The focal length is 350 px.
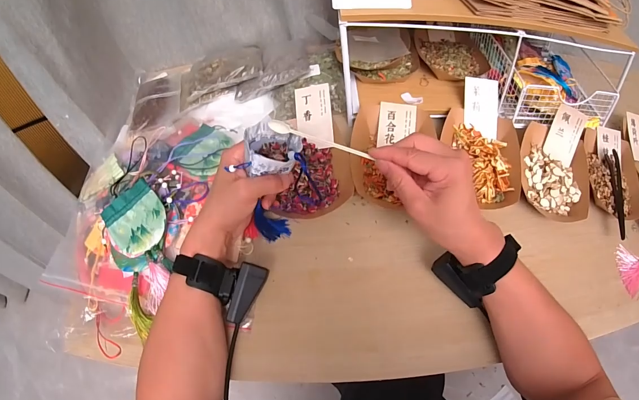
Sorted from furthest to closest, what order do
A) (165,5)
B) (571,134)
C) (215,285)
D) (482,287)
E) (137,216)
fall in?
(165,5) > (571,134) > (137,216) > (215,285) > (482,287)

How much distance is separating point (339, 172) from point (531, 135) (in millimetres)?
315

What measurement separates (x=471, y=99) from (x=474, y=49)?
0.504 feet

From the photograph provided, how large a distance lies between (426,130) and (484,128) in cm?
9.9

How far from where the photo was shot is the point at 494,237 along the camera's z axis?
1.025 feet

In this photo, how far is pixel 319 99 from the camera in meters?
0.499

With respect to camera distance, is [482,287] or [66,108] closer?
[482,287]

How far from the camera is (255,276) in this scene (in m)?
0.362

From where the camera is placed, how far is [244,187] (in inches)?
13.02

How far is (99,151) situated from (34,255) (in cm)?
48.6

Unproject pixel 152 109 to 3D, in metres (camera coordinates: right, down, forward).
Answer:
(-0.291, -0.159, 0.543)

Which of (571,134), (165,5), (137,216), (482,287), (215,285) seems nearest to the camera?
(482,287)

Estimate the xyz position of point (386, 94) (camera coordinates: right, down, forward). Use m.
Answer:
(0.105, -0.164, 0.517)

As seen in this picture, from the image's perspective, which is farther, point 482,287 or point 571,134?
point 571,134

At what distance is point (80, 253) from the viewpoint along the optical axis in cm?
42.0

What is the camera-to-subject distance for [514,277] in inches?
11.47

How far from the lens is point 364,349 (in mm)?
357

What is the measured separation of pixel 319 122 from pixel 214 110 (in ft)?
0.614

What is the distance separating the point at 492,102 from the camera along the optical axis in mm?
471

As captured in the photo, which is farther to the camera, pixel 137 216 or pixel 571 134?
pixel 571 134

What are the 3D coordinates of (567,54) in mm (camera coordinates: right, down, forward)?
(500, -292, 516)

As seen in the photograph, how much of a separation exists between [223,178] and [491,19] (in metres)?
0.384

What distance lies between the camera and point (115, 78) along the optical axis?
1.809 feet
